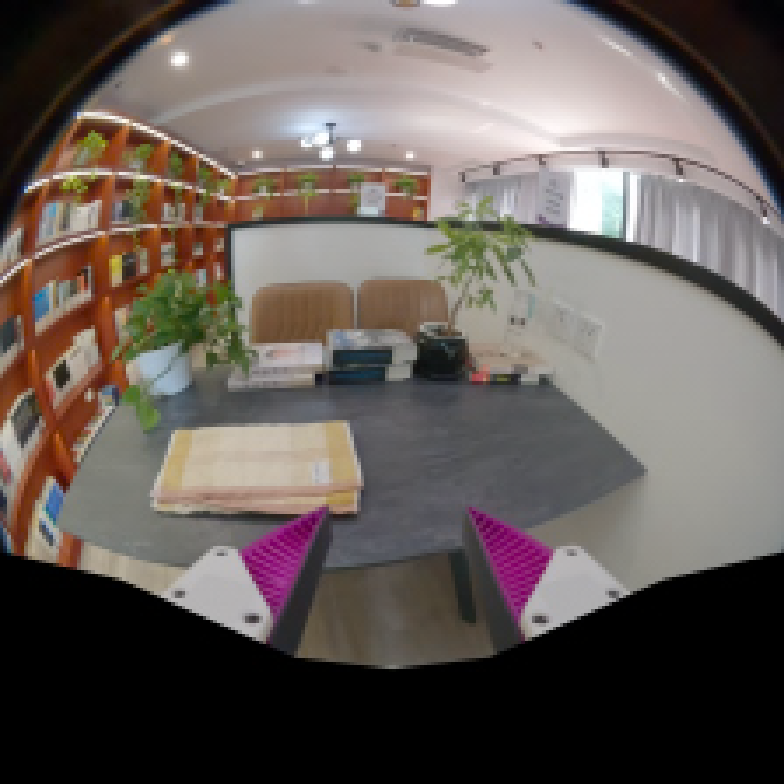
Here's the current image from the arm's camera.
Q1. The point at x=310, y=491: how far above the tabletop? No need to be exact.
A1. It's 19 mm up.

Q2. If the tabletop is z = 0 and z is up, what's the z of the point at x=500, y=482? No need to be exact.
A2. It's 0 mm up.

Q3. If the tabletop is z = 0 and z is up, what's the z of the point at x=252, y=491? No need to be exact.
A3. Its height is 21 mm.

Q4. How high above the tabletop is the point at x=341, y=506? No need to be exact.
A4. It's 15 mm up.

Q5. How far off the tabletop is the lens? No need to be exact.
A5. The camera is at 350 mm.

